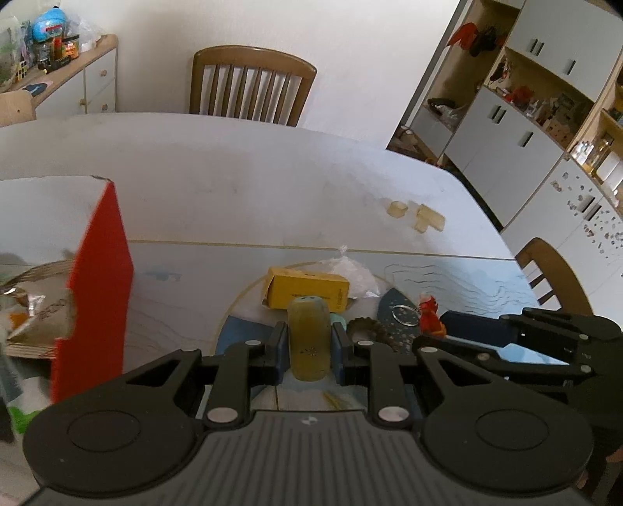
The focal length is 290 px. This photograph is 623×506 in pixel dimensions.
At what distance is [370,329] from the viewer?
27.2cm

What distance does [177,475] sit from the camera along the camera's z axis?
1.53 inches

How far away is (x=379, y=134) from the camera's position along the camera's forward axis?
1.29 meters

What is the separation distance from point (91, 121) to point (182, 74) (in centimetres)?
67.6

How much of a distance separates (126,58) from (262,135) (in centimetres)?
84.7

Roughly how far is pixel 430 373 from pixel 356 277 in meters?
0.22

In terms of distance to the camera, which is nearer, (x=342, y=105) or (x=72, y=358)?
(x=72, y=358)

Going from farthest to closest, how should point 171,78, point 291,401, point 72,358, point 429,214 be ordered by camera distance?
point 171,78 > point 429,214 > point 291,401 > point 72,358

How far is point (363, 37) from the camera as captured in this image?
2.889 ft

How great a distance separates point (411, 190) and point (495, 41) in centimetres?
290.9

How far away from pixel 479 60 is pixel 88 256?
3.29m

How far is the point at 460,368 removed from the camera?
0.08 meters

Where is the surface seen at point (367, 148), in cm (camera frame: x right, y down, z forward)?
(11.7, -22.0, 54.2)

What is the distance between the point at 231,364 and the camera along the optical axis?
83mm

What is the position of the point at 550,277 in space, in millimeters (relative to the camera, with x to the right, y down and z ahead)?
(617, 49, 550)

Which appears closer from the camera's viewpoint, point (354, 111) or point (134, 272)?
point (134, 272)

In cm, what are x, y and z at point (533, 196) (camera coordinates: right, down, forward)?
(157.9, -43.6, 155.5)

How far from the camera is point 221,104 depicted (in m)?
0.95

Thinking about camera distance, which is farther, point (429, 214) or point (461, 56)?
point (461, 56)

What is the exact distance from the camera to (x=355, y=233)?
36.8cm

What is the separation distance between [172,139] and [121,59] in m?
0.81

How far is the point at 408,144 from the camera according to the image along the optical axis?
103.02 inches

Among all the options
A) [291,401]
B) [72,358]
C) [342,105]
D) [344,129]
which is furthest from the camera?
[344,129]
